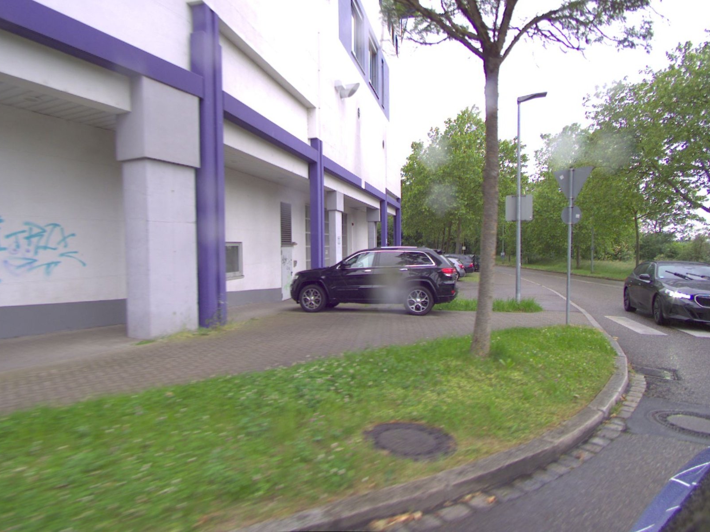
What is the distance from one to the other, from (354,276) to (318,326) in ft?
10.4

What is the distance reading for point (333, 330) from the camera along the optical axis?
8.50 metres

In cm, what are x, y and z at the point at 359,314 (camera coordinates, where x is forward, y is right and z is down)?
(1099, 10, 116)

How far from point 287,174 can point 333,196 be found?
3.64 meters

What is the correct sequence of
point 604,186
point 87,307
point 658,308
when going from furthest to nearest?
point 604,186 > point 658,308 > point 87,307

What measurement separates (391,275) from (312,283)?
2.22m

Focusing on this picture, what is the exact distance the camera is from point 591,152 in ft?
99.5

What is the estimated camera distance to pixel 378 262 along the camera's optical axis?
11915 mm

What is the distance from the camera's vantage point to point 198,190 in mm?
8480

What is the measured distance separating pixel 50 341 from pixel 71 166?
331 cm

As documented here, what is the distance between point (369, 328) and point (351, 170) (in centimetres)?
1203

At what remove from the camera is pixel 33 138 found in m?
7.53

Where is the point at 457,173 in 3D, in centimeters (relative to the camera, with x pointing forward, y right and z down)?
(3703, 845, -742)

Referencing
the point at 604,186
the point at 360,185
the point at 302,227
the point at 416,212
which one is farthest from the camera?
the point at 416,212

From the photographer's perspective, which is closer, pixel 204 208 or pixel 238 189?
pixel 204 208

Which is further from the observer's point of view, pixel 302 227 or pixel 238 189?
pixel 302 227

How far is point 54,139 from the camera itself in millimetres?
7875

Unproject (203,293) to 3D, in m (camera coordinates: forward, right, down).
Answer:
(8.56, -3.00, 0.53)

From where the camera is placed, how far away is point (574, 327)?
8.47 metres

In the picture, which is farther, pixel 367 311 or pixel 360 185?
pixel 360 185

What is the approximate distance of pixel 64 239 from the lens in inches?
318

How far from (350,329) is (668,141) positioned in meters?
28.9

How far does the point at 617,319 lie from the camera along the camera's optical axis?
11.2 meters
